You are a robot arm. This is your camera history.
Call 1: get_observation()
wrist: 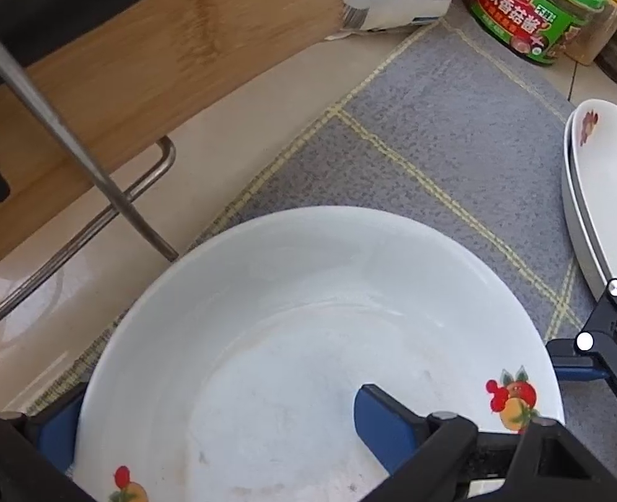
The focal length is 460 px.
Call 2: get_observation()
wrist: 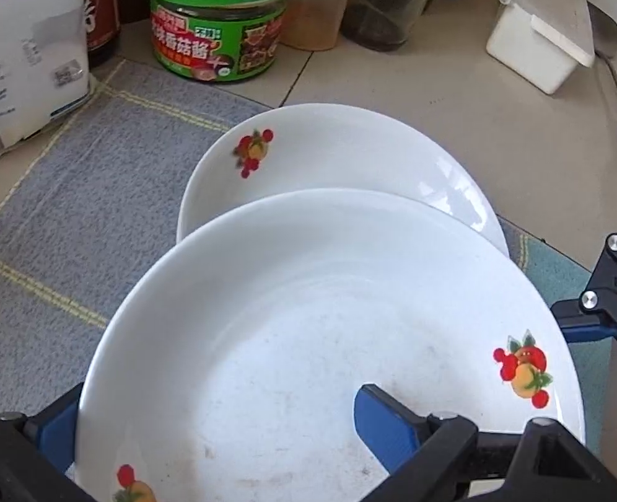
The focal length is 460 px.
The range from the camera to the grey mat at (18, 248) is 22.2 centimeters.
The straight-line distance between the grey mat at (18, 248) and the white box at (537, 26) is 44.9 centimeters.
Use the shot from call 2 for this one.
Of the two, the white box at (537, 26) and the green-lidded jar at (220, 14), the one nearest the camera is the green-lidded jar.
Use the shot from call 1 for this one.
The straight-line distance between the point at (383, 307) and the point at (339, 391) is 3.5 centimeters.
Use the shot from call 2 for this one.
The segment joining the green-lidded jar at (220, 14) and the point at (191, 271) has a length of 19.3 centimeters.
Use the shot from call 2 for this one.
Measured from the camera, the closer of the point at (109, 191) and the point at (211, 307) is the point at (211, 307).
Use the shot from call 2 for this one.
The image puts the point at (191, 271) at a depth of 14.0 centimeters.
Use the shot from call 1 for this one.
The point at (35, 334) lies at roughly 14.6 centimeters from the camera.
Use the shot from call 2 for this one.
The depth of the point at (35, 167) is 24.5 centimeters.
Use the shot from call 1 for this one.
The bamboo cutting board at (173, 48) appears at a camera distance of 12.0 centimeters.
